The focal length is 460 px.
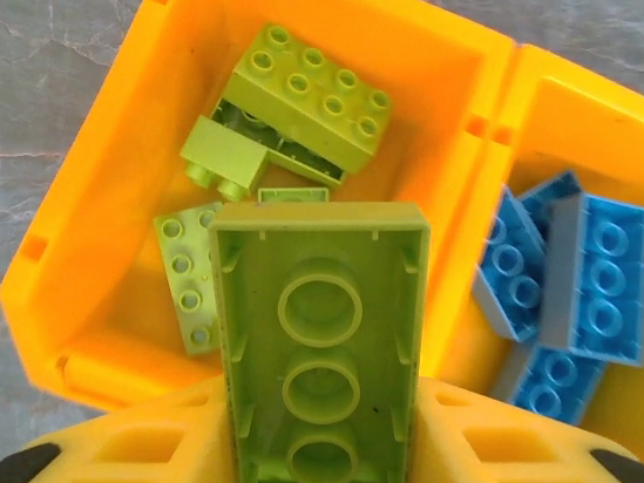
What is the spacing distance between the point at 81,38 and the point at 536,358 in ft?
0.848

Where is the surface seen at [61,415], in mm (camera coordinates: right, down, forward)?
(-117, 78, 206)

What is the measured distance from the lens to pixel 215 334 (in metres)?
0.199

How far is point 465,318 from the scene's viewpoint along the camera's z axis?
0.224 m

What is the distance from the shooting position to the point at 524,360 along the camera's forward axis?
0.204 metres

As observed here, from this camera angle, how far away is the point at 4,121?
21.1 centimetres

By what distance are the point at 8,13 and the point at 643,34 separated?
12.96 inches

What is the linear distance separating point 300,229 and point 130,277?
16.3cm

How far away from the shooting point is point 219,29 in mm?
184

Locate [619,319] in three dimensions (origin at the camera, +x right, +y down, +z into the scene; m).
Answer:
(0.118, 0.031, 0.183)

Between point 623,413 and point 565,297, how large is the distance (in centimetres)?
6.0

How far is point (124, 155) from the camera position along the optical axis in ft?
0.504

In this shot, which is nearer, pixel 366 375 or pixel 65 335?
pixel 366 375

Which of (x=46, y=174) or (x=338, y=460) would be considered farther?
(x=46, y=174)

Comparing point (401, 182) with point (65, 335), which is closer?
point (65, 335)

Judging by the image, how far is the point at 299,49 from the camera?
18.2 centimetres

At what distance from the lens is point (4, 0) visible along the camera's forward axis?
21.4cm

